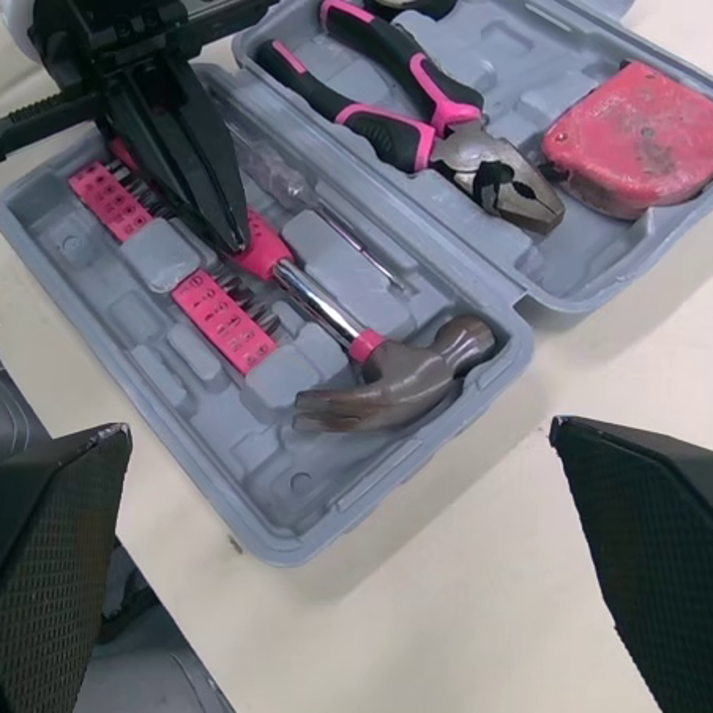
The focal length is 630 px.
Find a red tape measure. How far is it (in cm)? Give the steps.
Location: (634, 136)
Opposite edges: (582, 202), (694, 90)
Size in pixels = √((694 - 582)² + (202 - 90)²) = 158 px
True size ≈ 5.9 cm
Distance = focal length · true size / size in pixels = 630 · 5.9 / 158 = 23.5 cm
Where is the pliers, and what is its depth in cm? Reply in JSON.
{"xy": [451, 111], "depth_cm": 24.8}
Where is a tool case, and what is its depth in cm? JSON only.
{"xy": [248, 505], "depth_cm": 20.6}
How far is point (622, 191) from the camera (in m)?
0.223
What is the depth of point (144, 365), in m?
0.230
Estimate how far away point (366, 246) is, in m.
0.241
